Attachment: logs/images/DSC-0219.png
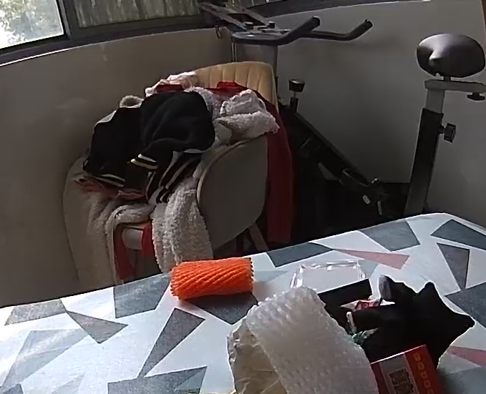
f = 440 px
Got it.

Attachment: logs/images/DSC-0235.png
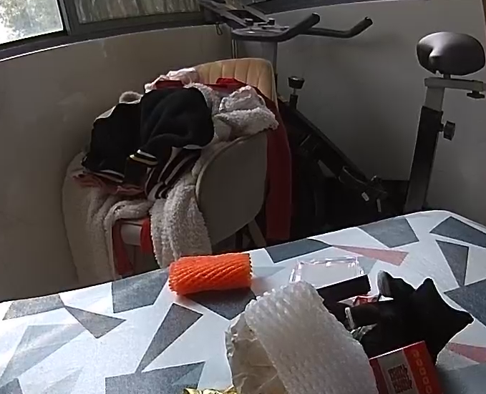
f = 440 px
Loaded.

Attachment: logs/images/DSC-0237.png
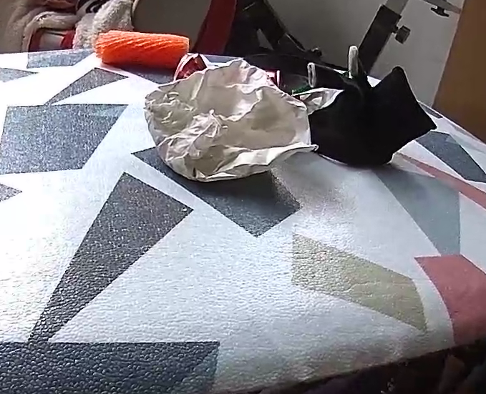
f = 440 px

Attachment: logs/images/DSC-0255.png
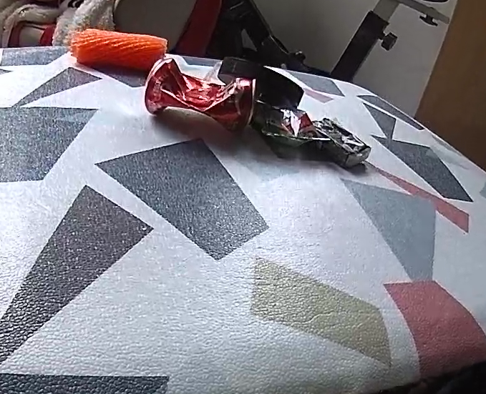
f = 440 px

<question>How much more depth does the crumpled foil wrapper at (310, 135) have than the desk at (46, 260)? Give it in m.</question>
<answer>approx. 0.209 m</answer>
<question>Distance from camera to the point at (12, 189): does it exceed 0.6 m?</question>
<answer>no</answer>
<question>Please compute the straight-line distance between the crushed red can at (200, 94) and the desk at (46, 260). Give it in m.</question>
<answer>approx. 0.231 m</answer>
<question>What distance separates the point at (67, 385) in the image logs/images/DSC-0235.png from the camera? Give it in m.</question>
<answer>approx. 0.454 m</answer>
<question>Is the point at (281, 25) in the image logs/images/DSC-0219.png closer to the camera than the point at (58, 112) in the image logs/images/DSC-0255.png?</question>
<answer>no</answer>
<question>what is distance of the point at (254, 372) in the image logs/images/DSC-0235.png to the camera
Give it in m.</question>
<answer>approx. 0.365 m</answer>
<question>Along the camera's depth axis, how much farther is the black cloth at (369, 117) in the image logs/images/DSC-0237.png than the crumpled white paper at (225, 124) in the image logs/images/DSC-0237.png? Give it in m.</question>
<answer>approx. 0.076 m</answer>
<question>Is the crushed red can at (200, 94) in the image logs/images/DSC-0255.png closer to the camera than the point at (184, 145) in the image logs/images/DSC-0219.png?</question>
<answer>yes</answer>
